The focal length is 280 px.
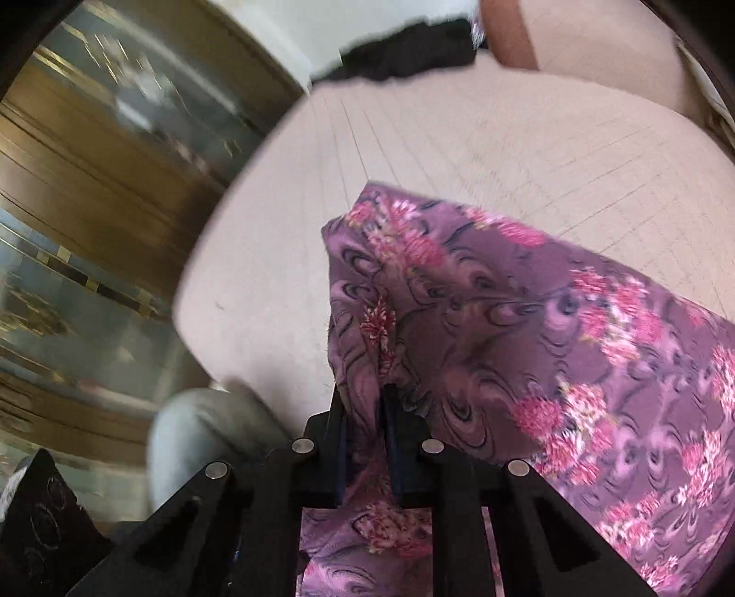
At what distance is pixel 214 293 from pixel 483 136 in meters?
0.46

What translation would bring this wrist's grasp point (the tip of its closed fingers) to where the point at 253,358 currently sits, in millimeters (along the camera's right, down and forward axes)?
(-129, 15, 182)

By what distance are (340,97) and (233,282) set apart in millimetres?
480

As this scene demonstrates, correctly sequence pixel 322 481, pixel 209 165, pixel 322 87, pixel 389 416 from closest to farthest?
1. pixel 322 481
2. pixel 389 416
3. pixel 322 87
4. pixel 209 165

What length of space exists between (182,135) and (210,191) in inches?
9.90

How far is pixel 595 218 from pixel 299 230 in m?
0.34

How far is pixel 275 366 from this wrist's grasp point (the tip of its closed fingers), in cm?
18.8

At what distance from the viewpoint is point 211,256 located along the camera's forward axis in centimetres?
47.2

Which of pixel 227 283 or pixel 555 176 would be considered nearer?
pixel 555 176

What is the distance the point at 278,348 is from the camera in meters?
0.30

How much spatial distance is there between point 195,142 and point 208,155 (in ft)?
0.24

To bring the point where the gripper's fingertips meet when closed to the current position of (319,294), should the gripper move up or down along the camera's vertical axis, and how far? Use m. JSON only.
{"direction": "up", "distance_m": 0.058}

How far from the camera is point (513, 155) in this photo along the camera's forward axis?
251mm

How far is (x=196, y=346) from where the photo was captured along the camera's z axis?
1.295ft

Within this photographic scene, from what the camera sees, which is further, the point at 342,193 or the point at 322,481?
the point at 342,193

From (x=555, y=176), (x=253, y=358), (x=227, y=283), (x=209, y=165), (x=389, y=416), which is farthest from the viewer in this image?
(x=209, y=165)

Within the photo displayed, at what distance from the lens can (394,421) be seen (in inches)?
3.38

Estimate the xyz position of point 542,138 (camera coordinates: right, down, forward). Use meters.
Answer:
(0.221, -0.216, 0.240)

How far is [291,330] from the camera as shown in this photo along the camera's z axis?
0.29 meters

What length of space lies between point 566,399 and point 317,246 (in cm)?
29.2

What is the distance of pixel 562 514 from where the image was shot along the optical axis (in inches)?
1.60

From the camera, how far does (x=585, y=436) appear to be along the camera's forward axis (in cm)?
10.7

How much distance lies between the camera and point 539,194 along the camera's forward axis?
218 mm

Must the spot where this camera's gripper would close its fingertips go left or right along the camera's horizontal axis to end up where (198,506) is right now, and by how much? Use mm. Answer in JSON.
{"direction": "left", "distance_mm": 40}

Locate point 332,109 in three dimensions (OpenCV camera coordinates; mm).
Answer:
(-63, -439, 482)

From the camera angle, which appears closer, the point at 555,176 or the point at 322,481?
the point at 322,481

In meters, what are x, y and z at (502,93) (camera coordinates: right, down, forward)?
(0.222, -0.350, 0.298)
